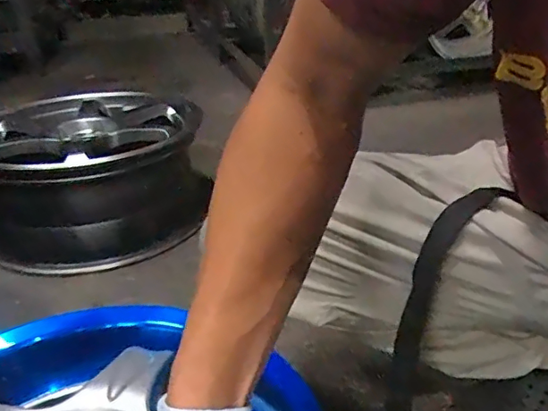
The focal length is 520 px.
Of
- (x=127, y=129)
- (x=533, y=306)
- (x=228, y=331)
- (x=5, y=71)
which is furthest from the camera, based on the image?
(x=5, y=71)

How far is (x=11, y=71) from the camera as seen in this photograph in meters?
2.103

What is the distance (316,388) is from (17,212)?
0.564 meters

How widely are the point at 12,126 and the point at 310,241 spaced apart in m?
0.881

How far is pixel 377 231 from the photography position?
491mm

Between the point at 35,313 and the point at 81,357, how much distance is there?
36.8 centimetres

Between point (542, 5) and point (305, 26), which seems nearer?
point (542, 5)

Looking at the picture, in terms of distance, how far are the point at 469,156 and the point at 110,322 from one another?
1.345 feet

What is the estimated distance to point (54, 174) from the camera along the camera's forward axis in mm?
827

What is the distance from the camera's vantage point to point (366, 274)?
488 mm

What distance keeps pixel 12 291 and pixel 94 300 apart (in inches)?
5.46

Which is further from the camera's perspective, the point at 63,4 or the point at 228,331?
the point at 63,4

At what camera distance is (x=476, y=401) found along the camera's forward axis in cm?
60.0

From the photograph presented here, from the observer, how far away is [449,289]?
1.513ft

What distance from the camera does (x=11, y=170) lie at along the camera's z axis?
0.814 meters

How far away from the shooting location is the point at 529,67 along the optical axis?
0.264 m

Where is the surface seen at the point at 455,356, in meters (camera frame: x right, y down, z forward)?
(0.197, 0.165, 0.563)

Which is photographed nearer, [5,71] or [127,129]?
[127,129]

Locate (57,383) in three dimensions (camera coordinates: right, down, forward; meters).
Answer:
(-0.226, 0.186, 0.539)

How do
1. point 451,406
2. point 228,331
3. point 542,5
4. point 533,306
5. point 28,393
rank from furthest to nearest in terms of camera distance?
point 451,406 > point 28,393 > point 533,306 > point 228,331 > point 542,5

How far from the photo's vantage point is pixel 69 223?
2.925 ft

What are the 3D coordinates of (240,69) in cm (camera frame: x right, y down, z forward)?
(-13.0, -52.0, 197.0)
